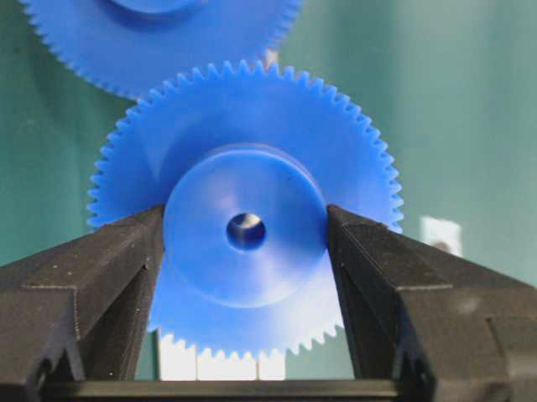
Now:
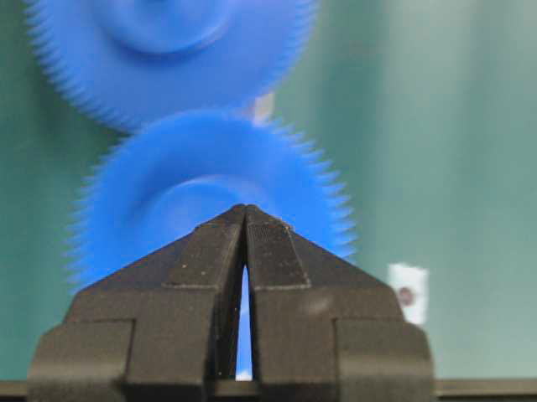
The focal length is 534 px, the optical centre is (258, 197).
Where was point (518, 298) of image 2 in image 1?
out of view
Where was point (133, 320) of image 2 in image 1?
on the gripper
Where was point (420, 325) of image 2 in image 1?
hidden
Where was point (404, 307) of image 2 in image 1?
hidden
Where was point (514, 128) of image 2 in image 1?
out of view
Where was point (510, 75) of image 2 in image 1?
out of view
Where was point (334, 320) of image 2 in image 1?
on the gripper
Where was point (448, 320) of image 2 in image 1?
hidden
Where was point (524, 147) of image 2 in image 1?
out of view
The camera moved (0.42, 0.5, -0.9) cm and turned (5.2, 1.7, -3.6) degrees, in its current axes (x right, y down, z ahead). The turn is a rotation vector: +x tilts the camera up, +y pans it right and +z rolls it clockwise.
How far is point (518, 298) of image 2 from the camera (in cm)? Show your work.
In image 1: out of view, so can't triangulate
Estimated depth ~ 25.4 cm
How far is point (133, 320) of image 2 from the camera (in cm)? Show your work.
In image 1: it moves with the camera, so can't triangulate
Estimated depth ~ 8.8 cm
